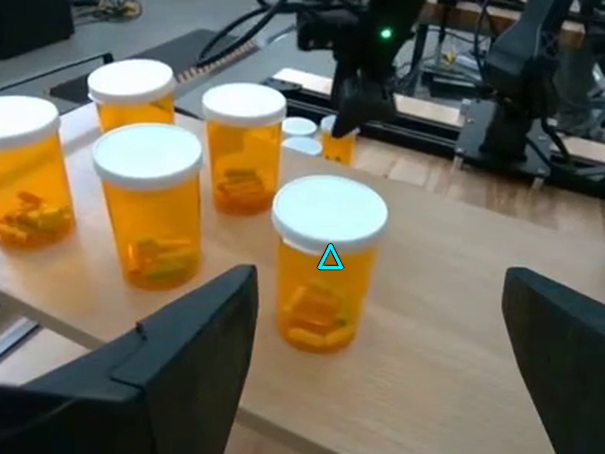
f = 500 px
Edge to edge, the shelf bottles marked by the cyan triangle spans 3.7 cm.
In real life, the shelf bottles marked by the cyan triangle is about 7.7 cm long.
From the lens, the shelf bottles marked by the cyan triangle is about 18.1 cm away.
